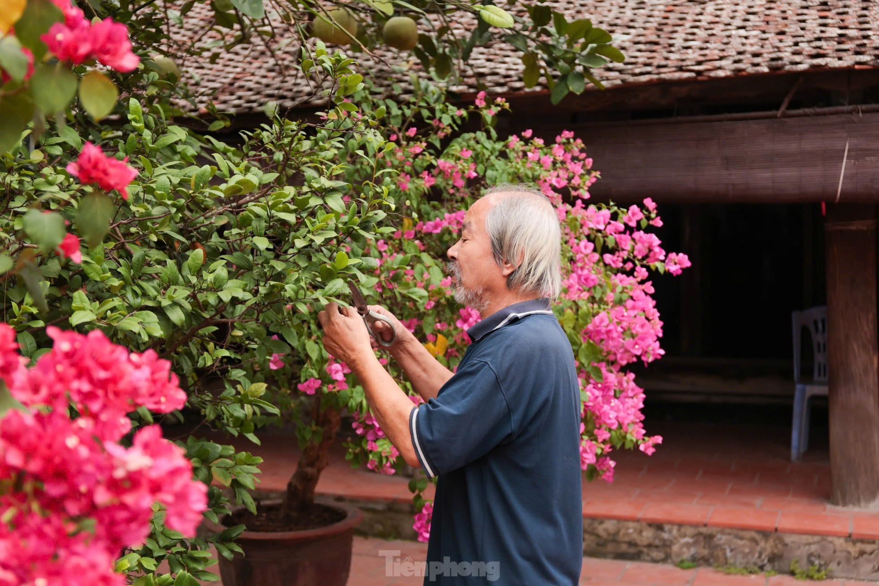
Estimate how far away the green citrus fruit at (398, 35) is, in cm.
337.7
